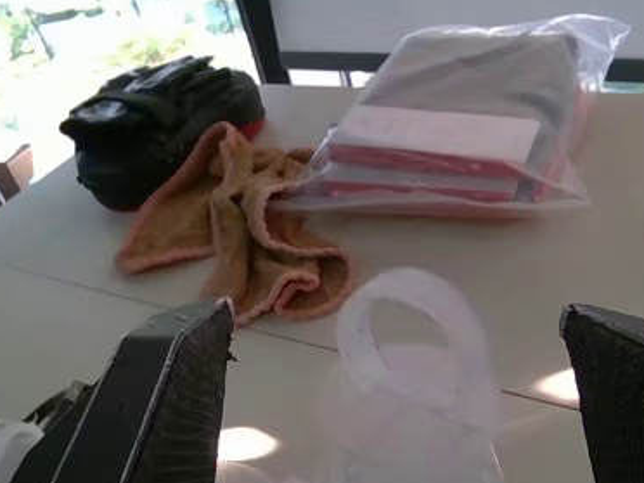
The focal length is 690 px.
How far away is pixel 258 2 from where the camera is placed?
3.953 feet

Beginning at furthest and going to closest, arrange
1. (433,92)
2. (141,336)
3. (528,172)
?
(433,92)
(528,172)
(141,336)

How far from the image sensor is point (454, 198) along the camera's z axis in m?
0.530

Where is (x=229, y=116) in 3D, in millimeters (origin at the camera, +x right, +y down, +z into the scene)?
(-99, -132, 745)

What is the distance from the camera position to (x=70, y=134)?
69.0cm

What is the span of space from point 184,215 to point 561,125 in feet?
1.138

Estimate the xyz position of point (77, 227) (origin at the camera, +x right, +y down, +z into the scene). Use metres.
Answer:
(-0.258, -0.014, 0.722)

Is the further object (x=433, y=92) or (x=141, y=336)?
(x=433, y=92)

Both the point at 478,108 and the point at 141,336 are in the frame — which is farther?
the point at 478,108

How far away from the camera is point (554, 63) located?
0.619 metres

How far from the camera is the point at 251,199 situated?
576 millimetres

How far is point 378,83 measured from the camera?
650 mm

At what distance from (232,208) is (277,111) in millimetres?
257

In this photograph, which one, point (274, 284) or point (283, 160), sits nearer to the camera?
point (274, 284)

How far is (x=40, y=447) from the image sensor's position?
6.3cm

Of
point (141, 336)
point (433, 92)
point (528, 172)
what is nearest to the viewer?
point (141, 336)

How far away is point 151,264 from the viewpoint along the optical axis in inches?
24.04

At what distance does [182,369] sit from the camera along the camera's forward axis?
0.247 ft

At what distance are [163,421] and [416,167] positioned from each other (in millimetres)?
494

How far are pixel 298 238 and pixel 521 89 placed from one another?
23.3cm

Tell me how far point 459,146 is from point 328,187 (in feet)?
0.370

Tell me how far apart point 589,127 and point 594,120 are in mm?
14

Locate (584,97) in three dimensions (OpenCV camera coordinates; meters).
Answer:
(0.233, -0.127, 0.613)
